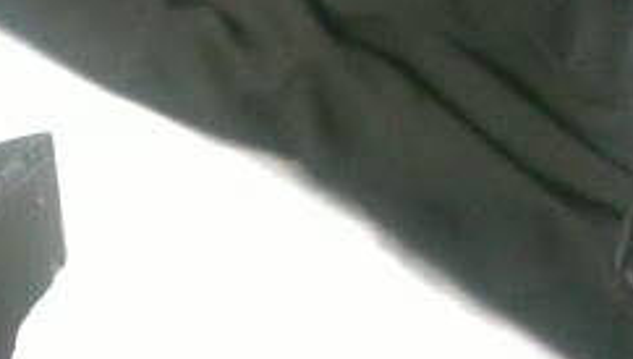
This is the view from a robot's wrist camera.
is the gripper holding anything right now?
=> no, there's nothing clearly held in the gripper.
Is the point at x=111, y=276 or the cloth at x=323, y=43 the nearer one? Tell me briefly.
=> The point at x=111, y=276 is nearer.
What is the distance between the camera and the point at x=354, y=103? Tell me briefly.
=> Maybe 206 millimeters.
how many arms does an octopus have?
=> an octopus has eight arms.
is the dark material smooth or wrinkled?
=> wrinkled, with a few folds
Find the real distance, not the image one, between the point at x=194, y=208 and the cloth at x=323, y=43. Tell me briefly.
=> Looks like 85 millimeters.
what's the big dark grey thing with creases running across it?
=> a piece of dark fabric
